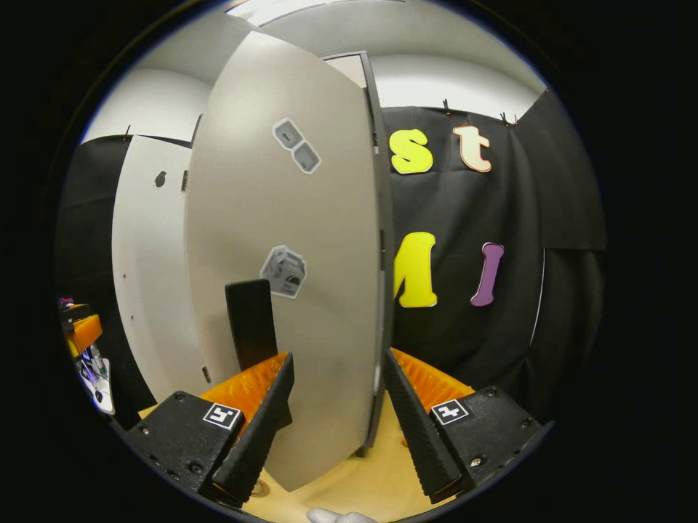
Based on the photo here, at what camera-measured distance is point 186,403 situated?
5.2 centimetres

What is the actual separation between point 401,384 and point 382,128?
377 millimetres

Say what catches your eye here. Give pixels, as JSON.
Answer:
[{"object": "black handle", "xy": [251, 323]}]

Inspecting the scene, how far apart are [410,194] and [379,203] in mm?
682

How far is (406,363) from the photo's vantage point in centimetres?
12.4

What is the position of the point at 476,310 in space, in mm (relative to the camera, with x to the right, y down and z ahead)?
(598, 239, 860)

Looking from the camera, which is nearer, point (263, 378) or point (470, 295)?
point (263, 378)

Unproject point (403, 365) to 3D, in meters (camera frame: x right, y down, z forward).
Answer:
(0.036, 0.074, 0.122)

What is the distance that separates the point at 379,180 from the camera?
0.959ft

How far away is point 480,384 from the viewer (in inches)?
32.95

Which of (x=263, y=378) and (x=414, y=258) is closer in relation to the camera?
(x=263, y=378)

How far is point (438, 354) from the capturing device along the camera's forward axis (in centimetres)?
90.1

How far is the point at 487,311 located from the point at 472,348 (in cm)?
21.9

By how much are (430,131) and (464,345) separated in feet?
3.972

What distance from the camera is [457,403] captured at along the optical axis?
0.066m

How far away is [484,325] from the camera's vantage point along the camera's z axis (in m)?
0.853

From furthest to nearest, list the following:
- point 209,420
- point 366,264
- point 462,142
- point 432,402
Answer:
point 462,142 > point 366,264 > point 432,402 > point 209,420

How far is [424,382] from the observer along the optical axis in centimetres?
9.8
